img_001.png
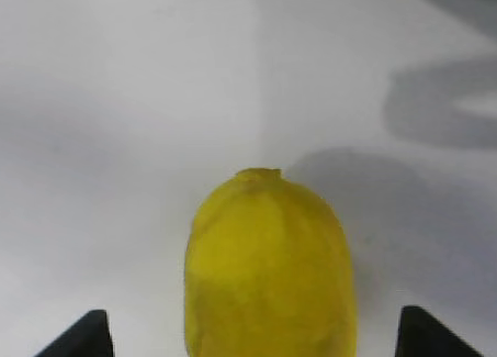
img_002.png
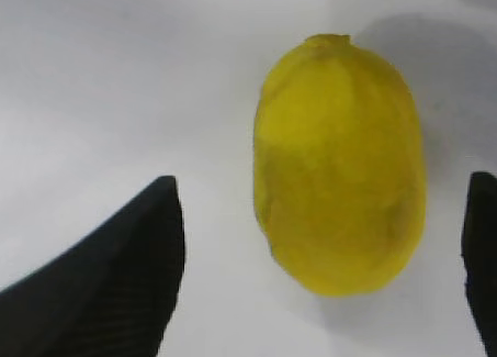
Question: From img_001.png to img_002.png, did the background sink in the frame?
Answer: no

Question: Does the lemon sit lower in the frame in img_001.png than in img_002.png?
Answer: yes

